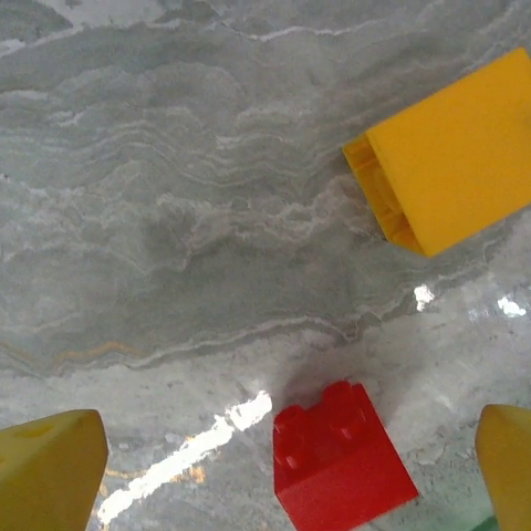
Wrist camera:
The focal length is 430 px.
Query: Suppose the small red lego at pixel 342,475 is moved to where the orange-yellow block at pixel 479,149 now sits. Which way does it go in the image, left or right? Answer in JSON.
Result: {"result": "right"}
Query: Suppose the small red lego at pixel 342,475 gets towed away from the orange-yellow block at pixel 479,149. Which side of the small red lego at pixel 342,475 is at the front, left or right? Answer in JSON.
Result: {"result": "left"}
